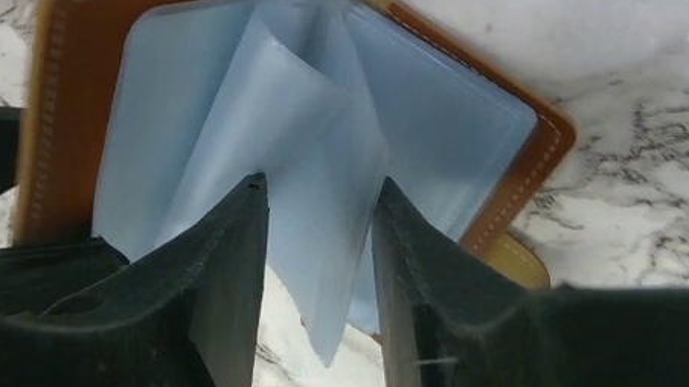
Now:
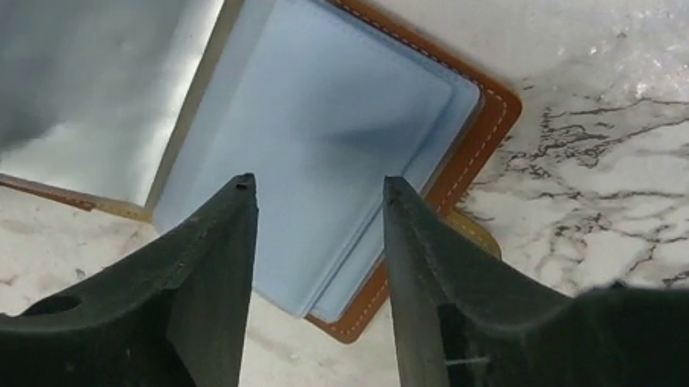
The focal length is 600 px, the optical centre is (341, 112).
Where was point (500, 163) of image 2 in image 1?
[587, 167]
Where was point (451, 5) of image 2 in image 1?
out of view
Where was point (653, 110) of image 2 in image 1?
out of view
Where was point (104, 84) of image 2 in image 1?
moved
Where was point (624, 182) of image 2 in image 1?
out of view
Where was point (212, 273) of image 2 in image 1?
on the gripper
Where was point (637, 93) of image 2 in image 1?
out of view
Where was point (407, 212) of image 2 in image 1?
on the gripper
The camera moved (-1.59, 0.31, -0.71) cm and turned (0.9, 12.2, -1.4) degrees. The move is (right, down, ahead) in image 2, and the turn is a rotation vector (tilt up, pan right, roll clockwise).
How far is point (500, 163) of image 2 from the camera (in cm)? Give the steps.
In image 1: (587, 167)
Lens distortion: small
Without the rotation = (587, 167) rotated by (-0.9, -12.2, 1.4) degrees = (447, 177)
Shift in x = 447 - 500 = -53 px
Pixels from centre = 447 - 341 = 106 px
Depth = (focal length * move right - pixels from centre * move ahead) / shift = (600 * (-1.59) - 106 * (-0.71)) / (-53) = (-954 - (-75.26)) / (-53) = -878.74 / (-53) = 16.6 cm
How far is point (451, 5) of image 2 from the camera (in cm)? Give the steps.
In image 1: out of view, so can't triangulate
Estimated depth: about 15.8 cm
